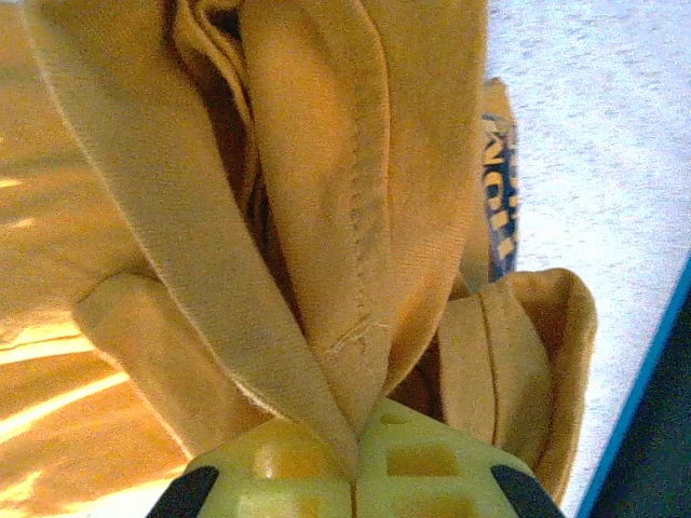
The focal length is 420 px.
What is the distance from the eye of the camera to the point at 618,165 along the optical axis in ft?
1.072

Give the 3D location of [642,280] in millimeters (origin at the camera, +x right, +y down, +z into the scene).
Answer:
(275, 16, 389)

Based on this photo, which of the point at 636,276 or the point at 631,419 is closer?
the point at 636,276

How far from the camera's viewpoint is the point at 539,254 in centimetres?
31.4

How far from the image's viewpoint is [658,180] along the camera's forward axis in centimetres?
35.7

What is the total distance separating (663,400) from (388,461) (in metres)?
0.518

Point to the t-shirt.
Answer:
(324,162)

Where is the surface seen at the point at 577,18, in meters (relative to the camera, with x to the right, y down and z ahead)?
(0.147, -0.157, 0.267)

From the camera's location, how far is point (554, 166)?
0.969 feet

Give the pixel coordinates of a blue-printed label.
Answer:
(499,183)

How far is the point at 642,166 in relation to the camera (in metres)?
0.341

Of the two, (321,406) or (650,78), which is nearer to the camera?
(321,406)

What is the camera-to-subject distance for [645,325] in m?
0.415

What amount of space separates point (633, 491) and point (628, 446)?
4.7 cm

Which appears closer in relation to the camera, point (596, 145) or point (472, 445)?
point (472, 445)

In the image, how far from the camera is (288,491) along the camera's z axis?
0.060 meters

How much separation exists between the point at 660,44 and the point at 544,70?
11.9cm

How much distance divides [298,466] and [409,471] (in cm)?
1.9

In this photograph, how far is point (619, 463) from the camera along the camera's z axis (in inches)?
18.70
